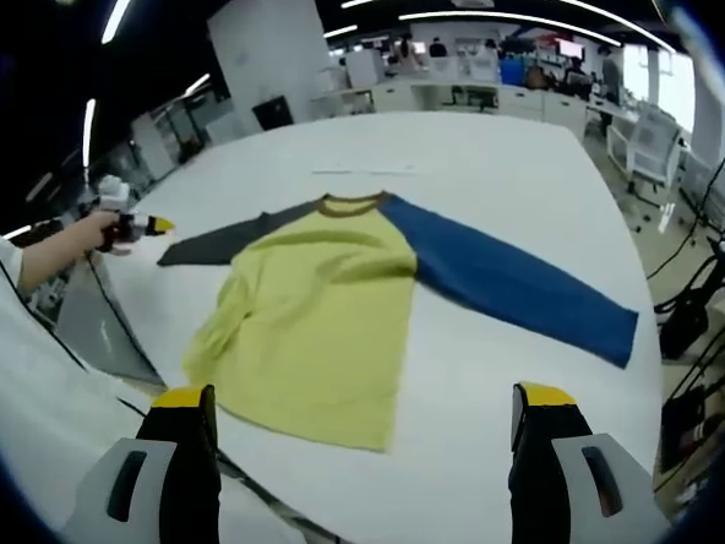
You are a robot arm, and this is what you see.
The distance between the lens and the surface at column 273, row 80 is 91 inches.
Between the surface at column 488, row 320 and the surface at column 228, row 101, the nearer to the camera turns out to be the surface at column 488, row 320.
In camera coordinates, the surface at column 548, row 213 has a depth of 14 inches.
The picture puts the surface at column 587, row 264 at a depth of 10 inches.
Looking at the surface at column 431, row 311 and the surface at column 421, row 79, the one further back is the surface at column 421, row 79.
